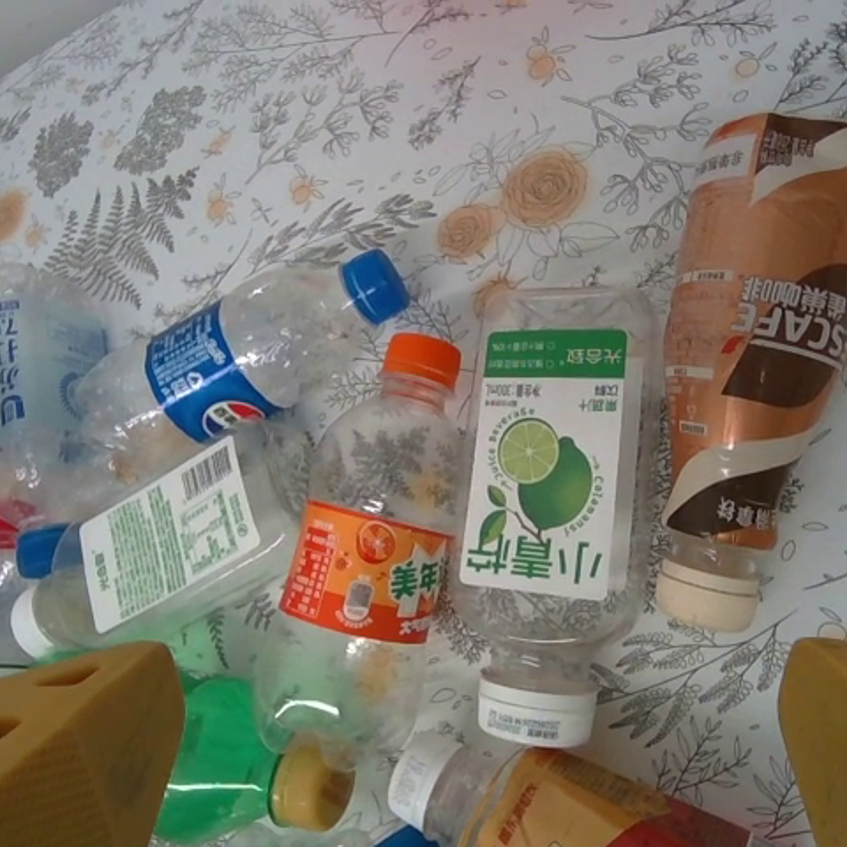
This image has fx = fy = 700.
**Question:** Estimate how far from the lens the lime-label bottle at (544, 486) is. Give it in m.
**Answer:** About 0.239 m.

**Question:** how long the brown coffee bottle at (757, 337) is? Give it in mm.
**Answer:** close to 161 mm

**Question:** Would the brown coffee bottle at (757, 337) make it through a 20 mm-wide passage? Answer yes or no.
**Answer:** no

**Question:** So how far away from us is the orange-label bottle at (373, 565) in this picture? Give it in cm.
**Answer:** It's roughly 24.3 cm from the lens.

